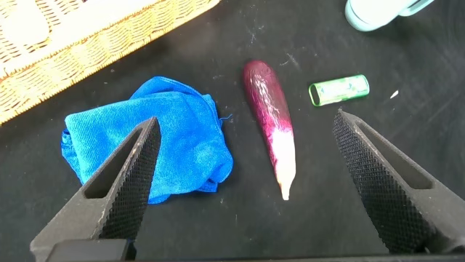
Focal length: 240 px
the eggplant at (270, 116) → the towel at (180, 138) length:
10.6 cm
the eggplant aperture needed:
3.5 cm
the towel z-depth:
24.3 cm
